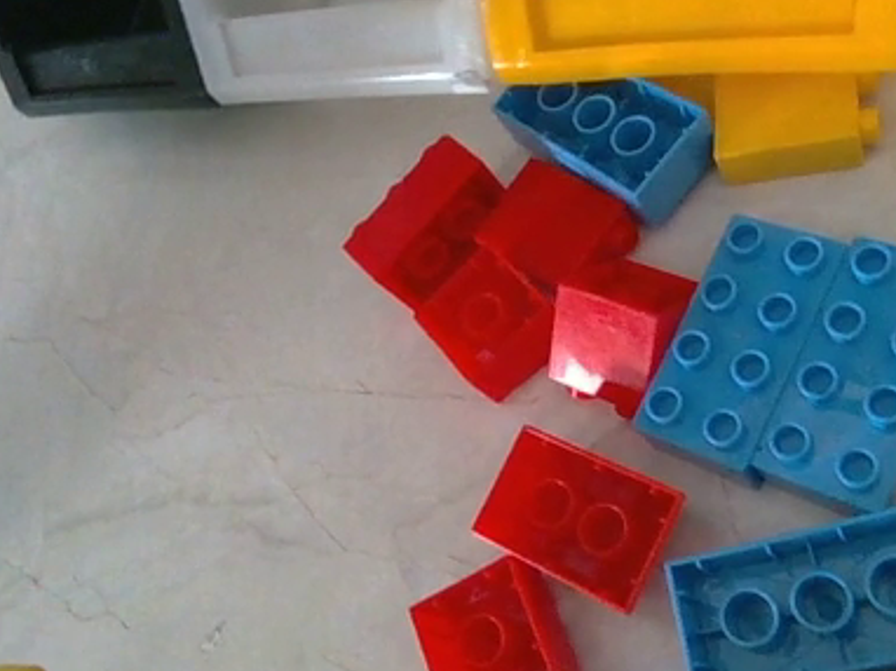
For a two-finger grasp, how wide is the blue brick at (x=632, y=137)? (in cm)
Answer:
3.4 centimetres wide.
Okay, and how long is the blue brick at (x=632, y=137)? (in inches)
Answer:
Somewhere around 2.2 inches.
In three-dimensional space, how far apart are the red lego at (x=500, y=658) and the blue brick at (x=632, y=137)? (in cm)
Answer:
About 15.1 centimetres, straight-line.
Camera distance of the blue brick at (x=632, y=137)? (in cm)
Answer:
I'd estimate 27.2 centimetres.
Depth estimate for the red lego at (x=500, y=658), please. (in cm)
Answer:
The camera is 22.7 centimetres from the red lego at (x=500, y=658).
